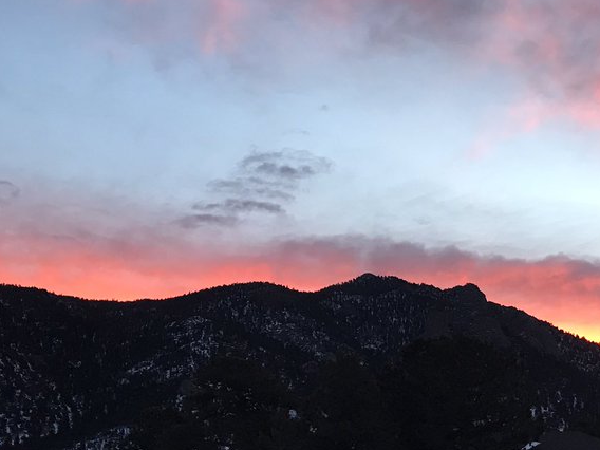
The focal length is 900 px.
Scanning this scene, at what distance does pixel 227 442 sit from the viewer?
2307 inches

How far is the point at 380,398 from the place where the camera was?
51.1 metres

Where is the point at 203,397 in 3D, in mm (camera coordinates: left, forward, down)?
(6418, 58610, 11510)

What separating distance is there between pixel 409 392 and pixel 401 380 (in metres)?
1.06

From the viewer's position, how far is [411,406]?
52518mm

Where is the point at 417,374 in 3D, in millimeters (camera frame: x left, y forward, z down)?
(-6906, 52644, 8830)

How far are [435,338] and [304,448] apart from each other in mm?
11347

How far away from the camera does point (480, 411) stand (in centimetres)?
5119

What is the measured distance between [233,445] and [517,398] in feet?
58.6

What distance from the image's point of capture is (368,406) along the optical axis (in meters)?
49.9

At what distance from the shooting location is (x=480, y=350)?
176 feet

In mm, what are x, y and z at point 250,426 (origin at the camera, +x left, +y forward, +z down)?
(3125, 56315, 12878)

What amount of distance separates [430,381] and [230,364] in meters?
13.9

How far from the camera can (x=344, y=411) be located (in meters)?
50.2

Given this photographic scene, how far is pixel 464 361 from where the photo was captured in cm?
5226

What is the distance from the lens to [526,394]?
56.4 m
